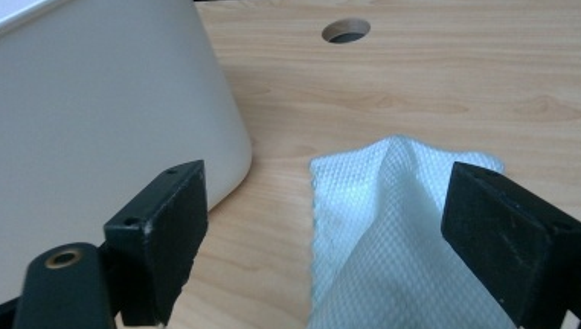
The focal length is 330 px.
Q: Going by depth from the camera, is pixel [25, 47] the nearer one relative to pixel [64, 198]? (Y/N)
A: Y
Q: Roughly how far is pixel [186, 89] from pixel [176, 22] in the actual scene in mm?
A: 32
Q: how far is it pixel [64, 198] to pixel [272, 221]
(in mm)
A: 112
